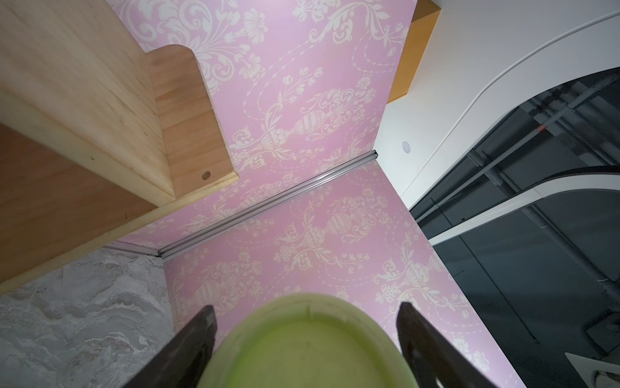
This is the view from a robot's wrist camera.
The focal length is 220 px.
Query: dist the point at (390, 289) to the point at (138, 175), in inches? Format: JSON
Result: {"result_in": 32.4}
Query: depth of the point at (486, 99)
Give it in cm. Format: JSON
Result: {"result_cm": 155.2}
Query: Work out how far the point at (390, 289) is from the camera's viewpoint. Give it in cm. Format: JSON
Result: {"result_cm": 77.4}
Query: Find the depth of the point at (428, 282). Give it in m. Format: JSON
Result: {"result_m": 0.772}
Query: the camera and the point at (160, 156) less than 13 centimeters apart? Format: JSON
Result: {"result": false}
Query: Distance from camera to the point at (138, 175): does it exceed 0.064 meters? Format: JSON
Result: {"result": true}
